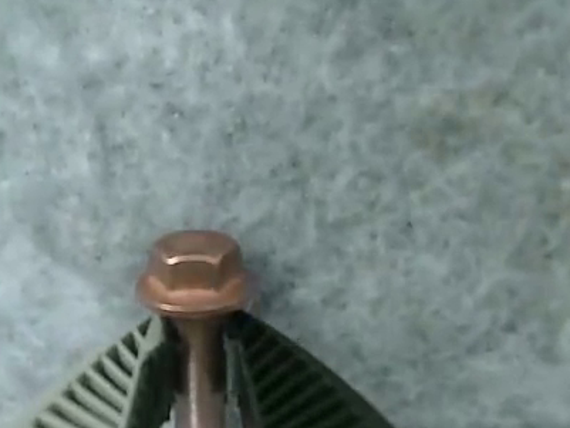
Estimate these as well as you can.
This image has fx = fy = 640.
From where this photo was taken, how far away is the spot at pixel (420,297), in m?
0.133

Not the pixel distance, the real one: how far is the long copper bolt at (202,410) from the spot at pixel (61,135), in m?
0.059

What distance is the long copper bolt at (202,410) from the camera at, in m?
0.116

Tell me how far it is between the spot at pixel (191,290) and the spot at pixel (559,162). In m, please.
0.078

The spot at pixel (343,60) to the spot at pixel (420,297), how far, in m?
0.050

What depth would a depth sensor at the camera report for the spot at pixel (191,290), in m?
0.110

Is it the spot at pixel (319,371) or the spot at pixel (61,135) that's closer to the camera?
spot at pixel (319,371)

